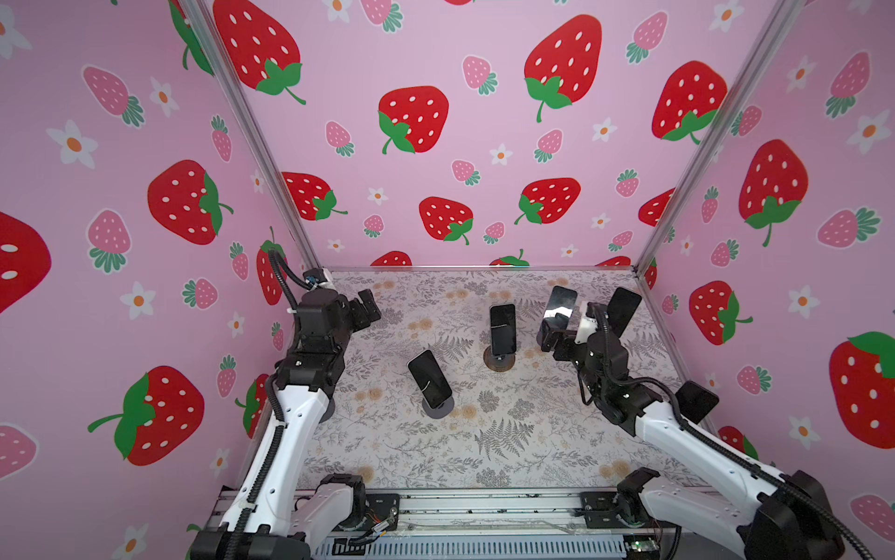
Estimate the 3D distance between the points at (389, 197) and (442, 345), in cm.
48.6
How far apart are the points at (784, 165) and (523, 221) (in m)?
0.631
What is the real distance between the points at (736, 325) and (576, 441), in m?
0.486
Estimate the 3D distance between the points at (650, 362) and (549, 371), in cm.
30.1
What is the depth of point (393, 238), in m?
1.175
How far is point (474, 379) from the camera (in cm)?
96.4
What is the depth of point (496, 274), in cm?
122.0
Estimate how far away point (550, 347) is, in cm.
74.7
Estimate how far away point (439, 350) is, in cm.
101.9
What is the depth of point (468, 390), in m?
0.942
